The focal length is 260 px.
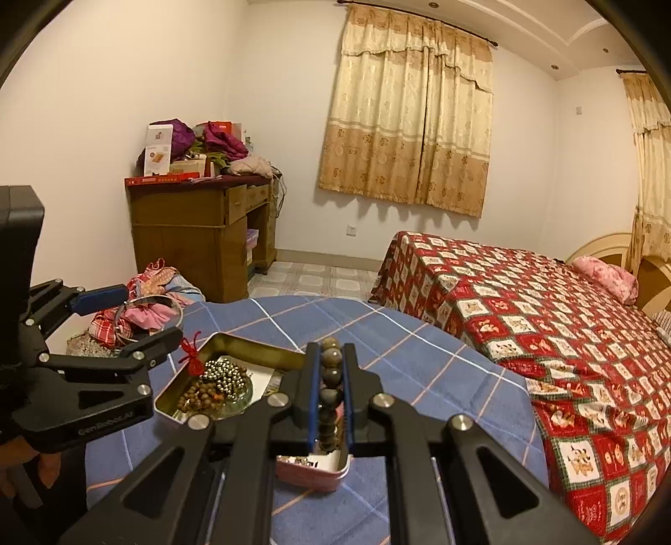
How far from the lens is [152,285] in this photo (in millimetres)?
948

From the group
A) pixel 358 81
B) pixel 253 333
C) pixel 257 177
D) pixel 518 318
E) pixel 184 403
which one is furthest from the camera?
pixel 358 81

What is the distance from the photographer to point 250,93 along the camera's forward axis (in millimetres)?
1703

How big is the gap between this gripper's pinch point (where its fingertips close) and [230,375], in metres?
0.186

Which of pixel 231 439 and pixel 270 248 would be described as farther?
pixel 270 248

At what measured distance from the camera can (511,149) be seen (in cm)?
174.2

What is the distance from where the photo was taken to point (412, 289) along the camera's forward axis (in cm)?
101.8

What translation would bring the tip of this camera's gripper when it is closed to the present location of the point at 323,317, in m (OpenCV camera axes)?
(-0.009, 0.020, 0.330)

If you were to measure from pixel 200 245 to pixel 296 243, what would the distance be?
1.284 meters

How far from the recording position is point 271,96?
172.3cm

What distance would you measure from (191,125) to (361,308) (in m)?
1.774

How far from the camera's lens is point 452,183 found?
6.289 feet

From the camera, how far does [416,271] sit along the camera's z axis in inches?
39.04

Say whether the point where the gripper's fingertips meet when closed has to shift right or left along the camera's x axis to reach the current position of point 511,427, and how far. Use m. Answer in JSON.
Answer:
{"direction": "right", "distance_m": 0.241}

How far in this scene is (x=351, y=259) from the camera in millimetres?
2347

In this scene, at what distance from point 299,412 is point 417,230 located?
2360 millimetres

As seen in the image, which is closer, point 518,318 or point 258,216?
point 518,318

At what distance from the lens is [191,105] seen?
1.266m

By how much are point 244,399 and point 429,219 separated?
227.2 cm

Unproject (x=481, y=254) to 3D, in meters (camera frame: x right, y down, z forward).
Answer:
(0.785, -0.160, 1.138)

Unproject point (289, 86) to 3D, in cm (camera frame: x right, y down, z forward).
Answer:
(-32.7, -169.6, 168.6)

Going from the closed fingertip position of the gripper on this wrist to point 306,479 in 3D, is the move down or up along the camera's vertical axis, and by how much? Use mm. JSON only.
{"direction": "down", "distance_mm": 133}

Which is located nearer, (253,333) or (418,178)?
(253,333)

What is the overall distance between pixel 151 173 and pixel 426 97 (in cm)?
209.2

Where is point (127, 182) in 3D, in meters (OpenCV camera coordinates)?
(-0.998, -0.518, 0.913)

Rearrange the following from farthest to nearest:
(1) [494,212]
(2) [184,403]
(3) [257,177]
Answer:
(1) [494,212] > (3) [257,177] > (2) [184,403]

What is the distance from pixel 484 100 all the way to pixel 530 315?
7.247 ft
